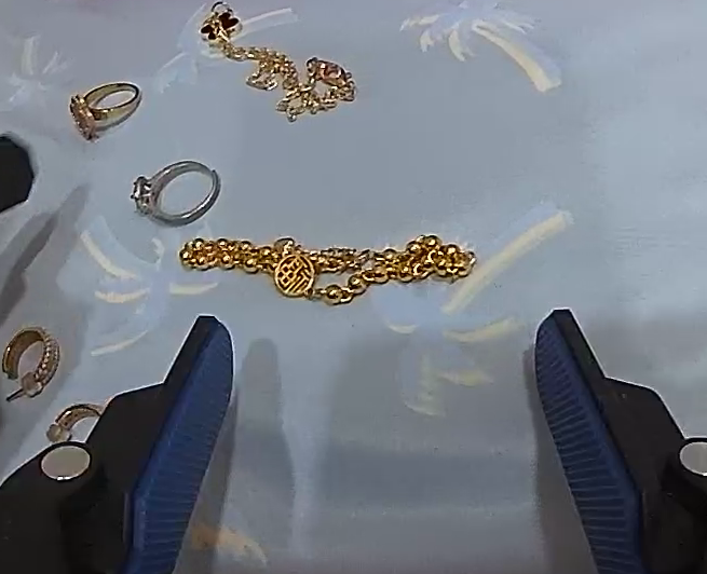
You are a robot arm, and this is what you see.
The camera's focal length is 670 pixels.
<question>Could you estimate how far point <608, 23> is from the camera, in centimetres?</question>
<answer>16.9 cm.</answer>
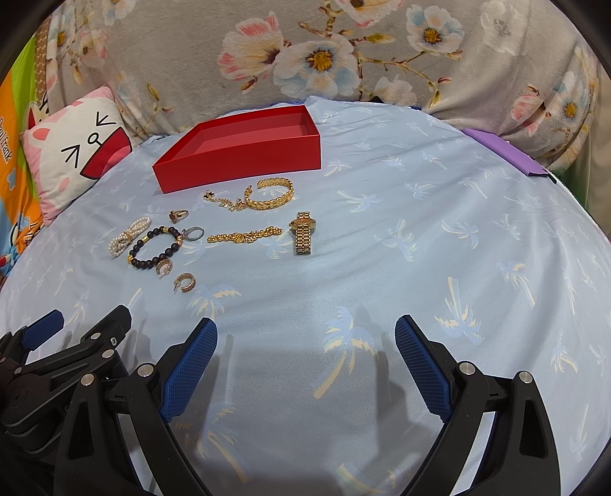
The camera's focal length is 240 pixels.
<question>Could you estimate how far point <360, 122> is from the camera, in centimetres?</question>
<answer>42.8 cm.</answer>
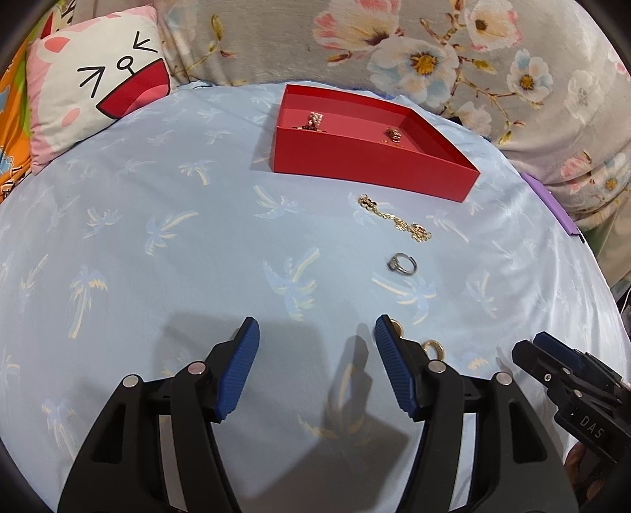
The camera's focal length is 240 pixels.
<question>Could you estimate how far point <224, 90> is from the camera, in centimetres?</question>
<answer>37.5 cm.</answer>
